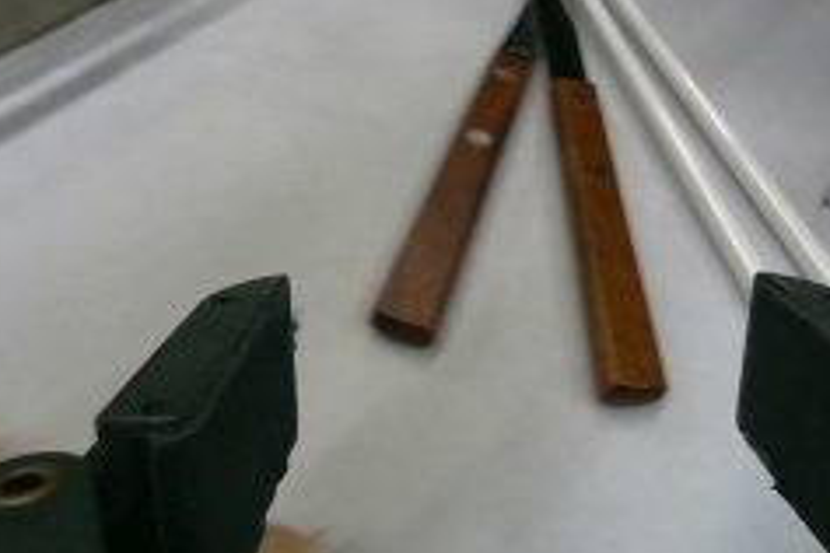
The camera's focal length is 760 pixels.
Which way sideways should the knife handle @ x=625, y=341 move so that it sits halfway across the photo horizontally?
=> left
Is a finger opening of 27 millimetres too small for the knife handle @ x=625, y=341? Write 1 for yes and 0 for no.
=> 0
